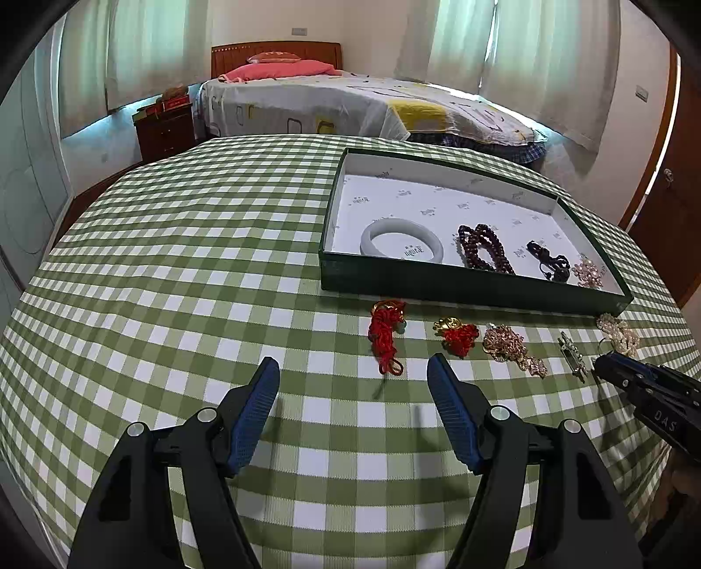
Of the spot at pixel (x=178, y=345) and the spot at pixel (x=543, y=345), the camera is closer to the spot at pixel (x=178, y=345).
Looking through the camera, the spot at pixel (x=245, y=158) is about 0.352 m away.
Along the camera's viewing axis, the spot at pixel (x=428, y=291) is 0.178 m out.
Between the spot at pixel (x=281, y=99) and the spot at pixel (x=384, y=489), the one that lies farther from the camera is the spot at pixel (x=281, y=99).
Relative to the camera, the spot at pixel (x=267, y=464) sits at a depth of 0.107 m.
